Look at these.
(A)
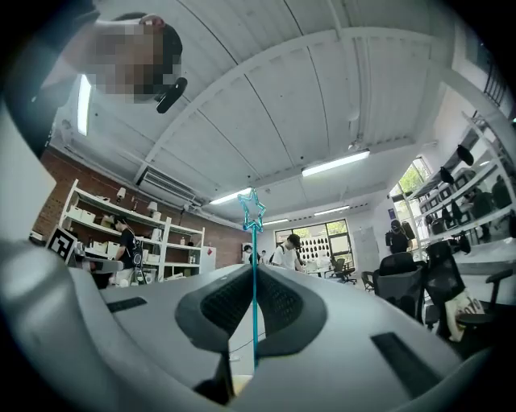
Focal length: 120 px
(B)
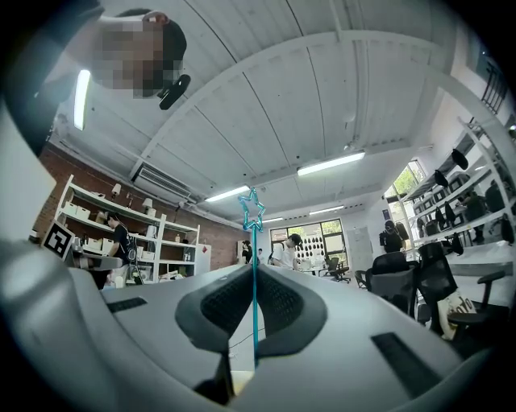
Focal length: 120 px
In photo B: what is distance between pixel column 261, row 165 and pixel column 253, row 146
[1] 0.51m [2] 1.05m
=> 1
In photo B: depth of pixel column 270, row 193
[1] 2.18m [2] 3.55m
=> 2
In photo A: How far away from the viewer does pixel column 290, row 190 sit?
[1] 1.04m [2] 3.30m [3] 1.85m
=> 2
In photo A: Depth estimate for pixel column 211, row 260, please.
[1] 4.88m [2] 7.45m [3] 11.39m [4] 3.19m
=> 4
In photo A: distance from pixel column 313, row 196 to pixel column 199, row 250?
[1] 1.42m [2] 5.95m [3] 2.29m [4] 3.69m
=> 4
